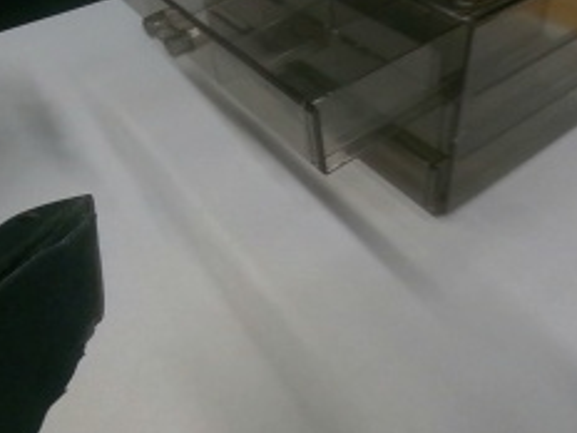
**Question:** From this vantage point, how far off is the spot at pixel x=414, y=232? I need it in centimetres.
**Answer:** Somewhere near 26.5 cm.

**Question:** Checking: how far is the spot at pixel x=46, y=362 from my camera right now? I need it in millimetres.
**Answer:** Approximately 74 mm.

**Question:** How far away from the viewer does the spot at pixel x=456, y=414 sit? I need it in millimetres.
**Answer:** About 203 mm.

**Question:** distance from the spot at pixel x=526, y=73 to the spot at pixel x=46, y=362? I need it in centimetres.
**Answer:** Roughly 22.7 cm.

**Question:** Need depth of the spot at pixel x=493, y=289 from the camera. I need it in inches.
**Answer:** It's about 9.4 in away.

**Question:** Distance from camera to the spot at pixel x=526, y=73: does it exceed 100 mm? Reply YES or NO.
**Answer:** YES

